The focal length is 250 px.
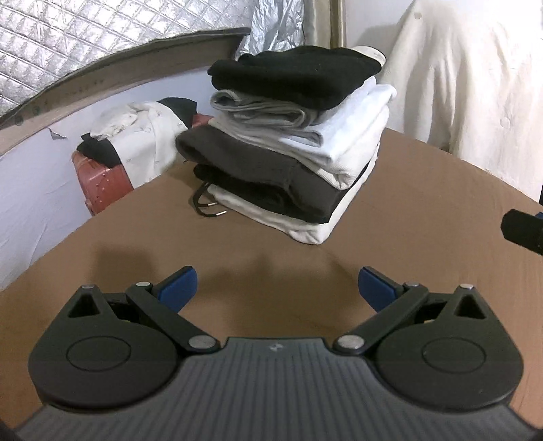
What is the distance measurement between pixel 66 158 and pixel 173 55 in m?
0.52

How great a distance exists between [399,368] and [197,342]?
0.05 metres

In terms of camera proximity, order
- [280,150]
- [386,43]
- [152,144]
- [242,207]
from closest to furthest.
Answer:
[280,150]
[242,207]
[152,144]
[386,43]

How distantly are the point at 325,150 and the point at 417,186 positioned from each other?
0.35 m

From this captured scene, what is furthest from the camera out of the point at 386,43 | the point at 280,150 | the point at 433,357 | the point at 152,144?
the point at 386,43

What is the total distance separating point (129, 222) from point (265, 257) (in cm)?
29.2

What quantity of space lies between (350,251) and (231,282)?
0.20m

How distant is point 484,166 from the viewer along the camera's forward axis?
2.269 ft

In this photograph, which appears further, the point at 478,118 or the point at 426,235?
the point at 478,118

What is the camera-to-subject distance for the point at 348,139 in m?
0.34

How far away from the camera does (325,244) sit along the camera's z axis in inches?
16.45

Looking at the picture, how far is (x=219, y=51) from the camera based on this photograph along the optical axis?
85.1 centimetres

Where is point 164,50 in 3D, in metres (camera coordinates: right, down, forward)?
(-0.395, -0.561, 0.687)

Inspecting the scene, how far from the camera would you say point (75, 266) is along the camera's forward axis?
36.4cm

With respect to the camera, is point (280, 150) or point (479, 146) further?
point (479, 146)

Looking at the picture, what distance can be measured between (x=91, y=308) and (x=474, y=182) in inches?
32.28

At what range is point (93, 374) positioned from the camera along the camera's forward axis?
0.128ft

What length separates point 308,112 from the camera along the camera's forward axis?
0.28 metres

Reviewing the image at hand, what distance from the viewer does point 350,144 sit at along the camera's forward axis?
340 millimetres

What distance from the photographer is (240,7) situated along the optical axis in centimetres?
61.8

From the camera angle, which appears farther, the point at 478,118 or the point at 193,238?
the point at 478,118

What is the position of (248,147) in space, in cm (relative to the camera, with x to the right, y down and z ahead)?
(-4.3, -9.6, 37.2)

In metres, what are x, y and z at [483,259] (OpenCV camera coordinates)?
(0.415, 0.099, 0.368)
